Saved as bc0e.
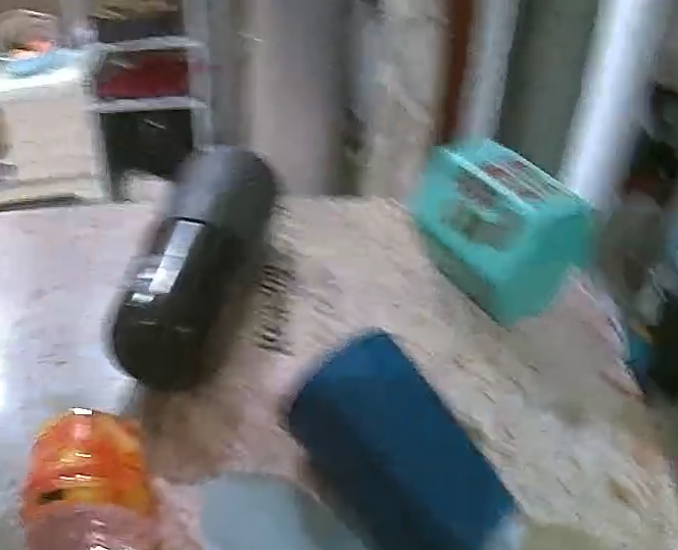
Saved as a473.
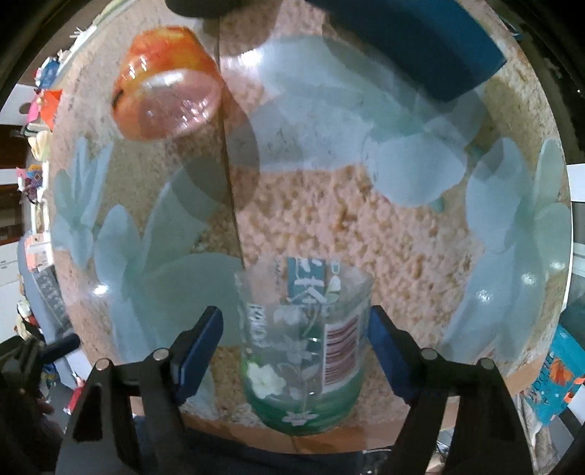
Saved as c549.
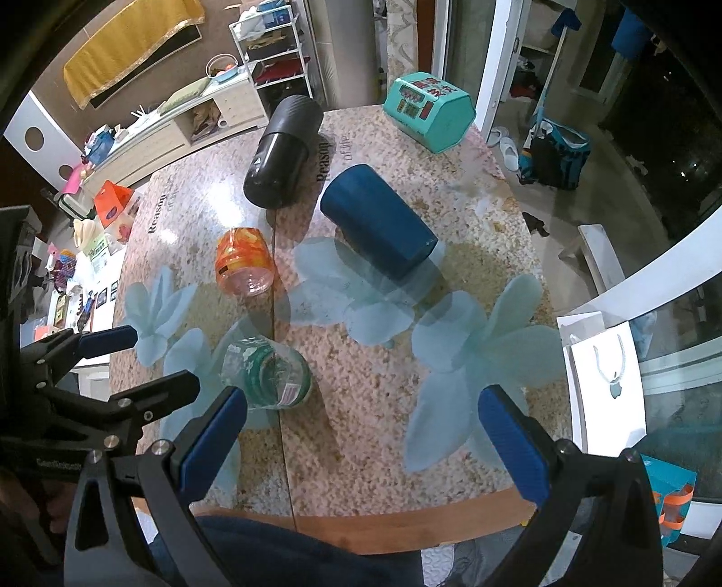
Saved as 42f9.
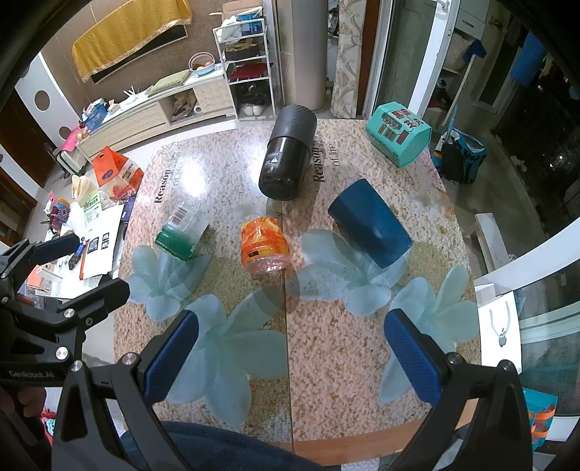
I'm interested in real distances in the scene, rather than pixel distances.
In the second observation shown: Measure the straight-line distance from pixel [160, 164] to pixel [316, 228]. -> 117 millimeters.
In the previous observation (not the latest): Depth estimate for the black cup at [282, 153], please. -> 287 millimeters.
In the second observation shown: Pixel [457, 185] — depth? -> 107 millimeters.
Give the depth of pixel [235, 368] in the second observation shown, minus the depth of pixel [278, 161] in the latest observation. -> -154 millimeters.
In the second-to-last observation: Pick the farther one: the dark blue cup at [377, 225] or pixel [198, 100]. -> Pixel [198, 100].
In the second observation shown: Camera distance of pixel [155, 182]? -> 132 millimeters.
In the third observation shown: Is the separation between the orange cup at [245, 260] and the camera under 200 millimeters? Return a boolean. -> False
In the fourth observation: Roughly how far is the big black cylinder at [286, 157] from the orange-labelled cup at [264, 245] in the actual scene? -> 139 millimeters.
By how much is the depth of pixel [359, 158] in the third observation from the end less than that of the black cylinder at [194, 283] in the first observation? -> 226 millimeters.
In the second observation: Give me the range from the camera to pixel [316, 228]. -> 124 millimeters.
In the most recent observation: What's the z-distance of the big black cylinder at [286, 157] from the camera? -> 306 millimeters.
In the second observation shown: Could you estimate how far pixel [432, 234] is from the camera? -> 115 millimeters.
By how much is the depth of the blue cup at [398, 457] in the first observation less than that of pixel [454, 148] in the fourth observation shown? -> 745 millimeters.
